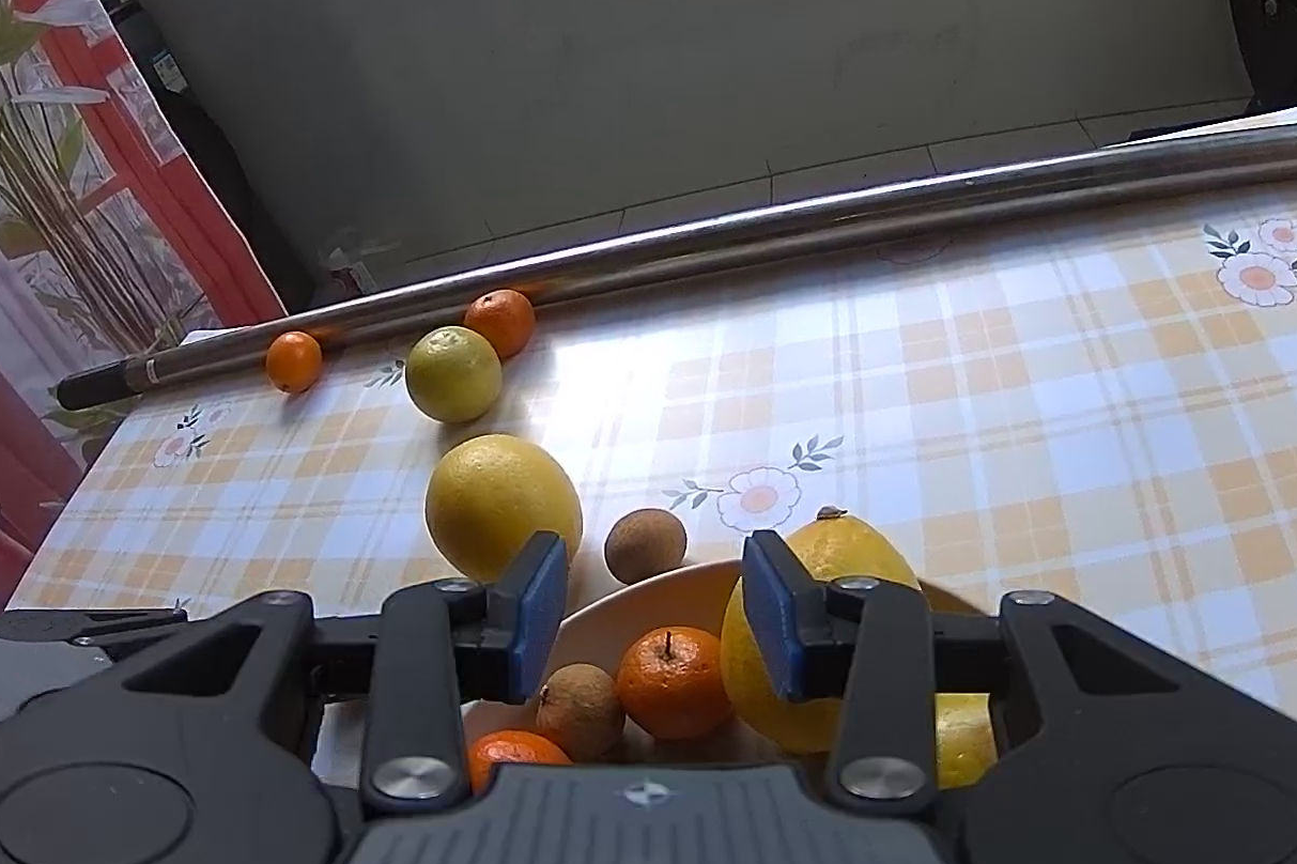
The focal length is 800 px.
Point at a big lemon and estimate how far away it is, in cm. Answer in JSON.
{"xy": [494, 488], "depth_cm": 27.1}
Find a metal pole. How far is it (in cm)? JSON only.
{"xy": [1154, 169], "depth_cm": 32.5}
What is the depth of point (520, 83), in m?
1.42
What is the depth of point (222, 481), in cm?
42.7
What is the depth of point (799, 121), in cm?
138.8
